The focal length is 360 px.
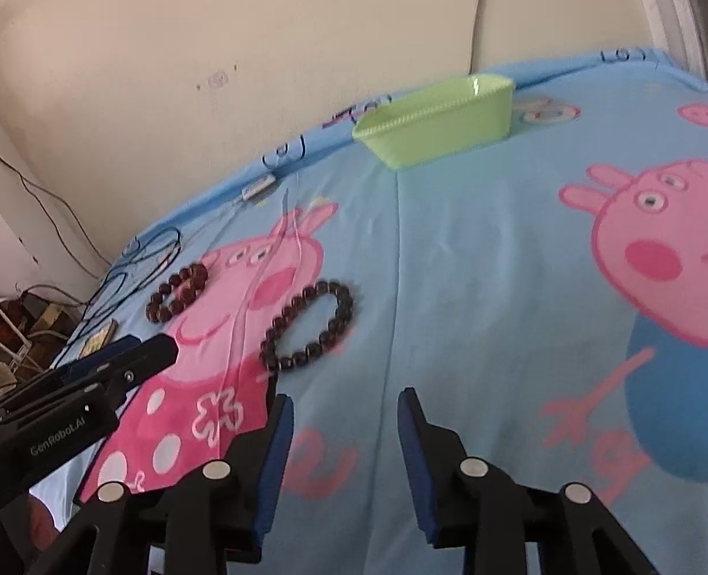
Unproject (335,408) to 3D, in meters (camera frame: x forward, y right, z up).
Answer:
(0.162, -0.009, -0.058)

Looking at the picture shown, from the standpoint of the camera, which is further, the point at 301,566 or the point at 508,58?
the point at 508,58

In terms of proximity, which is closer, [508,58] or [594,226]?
[594,226]

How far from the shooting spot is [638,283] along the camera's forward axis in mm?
131

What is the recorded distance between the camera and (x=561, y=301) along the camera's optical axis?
149mm

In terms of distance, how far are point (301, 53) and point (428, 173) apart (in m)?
0.344

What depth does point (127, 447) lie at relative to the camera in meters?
0.212

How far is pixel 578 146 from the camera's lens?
243mm

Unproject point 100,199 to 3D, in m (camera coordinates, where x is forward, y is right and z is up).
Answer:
(0.657, -0.585, 0.218)

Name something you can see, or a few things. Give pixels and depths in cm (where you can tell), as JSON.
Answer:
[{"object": "green tray", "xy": [436, 122], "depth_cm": 30.1}, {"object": "reddish-brown bracelet", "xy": [179, 290]}, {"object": "dark bracelet", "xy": [308, 333]}]

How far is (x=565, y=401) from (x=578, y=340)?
30 millimetres

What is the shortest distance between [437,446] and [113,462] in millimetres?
258

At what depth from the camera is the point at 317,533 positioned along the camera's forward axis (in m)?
0.118

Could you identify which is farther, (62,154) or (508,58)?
(62,154)

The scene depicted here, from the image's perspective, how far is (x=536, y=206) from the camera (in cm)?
20.9

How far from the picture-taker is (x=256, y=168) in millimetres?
570

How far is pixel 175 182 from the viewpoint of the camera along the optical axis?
63.0 centimetres

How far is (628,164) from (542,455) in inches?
8.83
